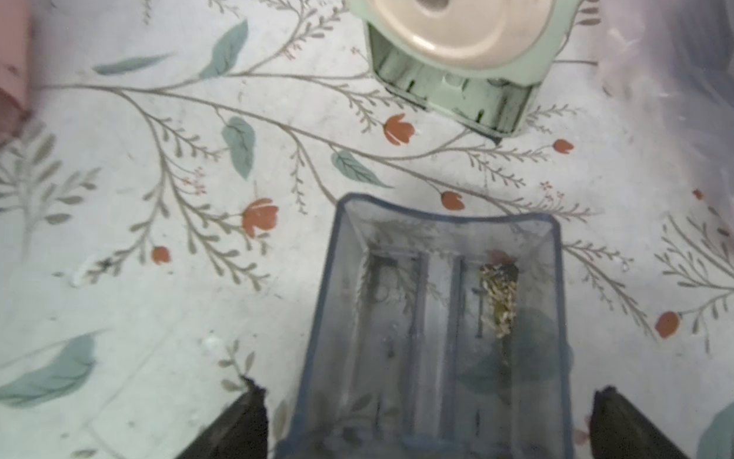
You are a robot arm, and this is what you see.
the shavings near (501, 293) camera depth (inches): 5
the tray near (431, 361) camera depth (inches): 5
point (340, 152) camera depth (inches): 6
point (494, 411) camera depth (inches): 4
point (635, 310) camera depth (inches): 4
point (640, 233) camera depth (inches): 5
